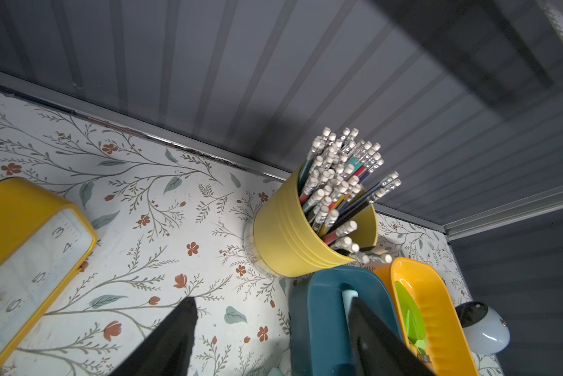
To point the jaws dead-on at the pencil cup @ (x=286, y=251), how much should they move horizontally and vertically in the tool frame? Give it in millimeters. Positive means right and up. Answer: [18, -76]
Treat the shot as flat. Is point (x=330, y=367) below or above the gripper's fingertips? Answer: below
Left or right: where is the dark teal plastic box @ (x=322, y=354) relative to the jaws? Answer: right
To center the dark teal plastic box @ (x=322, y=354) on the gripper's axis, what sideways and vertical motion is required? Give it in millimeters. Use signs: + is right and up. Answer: [74, -249]
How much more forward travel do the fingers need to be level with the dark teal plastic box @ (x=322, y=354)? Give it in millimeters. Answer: 107
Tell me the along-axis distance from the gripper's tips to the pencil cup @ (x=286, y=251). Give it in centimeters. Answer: 11.7
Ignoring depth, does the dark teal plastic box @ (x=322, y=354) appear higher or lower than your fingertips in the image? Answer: lower
